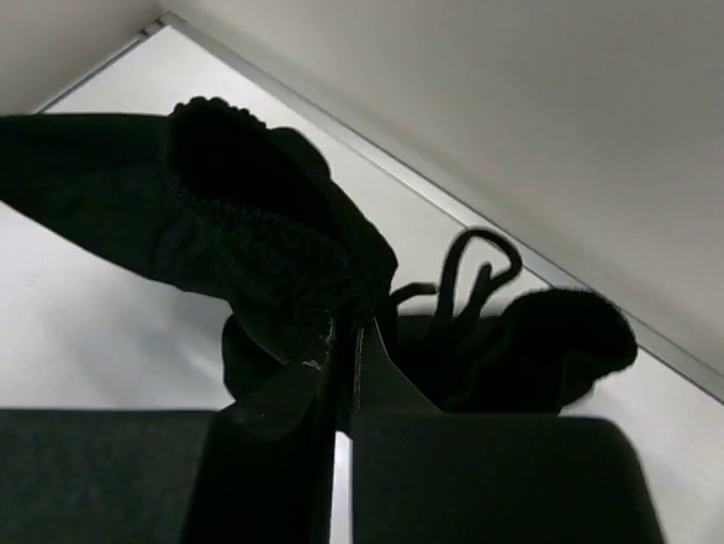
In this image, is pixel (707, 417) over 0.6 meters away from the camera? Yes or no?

no

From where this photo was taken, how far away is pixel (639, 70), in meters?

0.294 meters

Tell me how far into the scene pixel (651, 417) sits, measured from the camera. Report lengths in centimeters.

45.9 centimeters

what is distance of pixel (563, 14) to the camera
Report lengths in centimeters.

30.1 centimeters

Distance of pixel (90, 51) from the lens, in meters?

0.735 meters

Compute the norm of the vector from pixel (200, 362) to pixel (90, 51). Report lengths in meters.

0.549 meters

